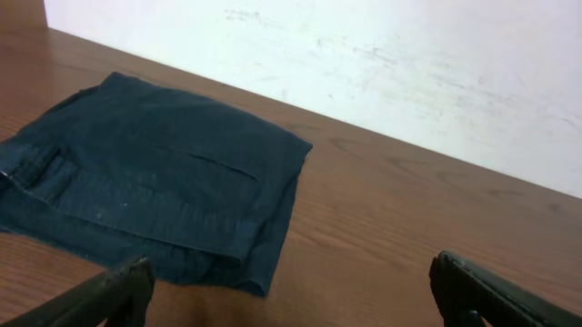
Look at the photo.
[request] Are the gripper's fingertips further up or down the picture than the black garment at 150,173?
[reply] In the picture, the gripper's fingertips appear further down.
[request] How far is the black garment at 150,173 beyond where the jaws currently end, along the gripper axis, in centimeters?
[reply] The black garment at 150,173: 16.8 centimeters.
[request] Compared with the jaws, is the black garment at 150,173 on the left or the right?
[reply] Left, I think.
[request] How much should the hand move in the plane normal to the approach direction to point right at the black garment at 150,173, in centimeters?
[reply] It's 13.0 centimeters left and 5.4 centimeters down in the gripper's frame.
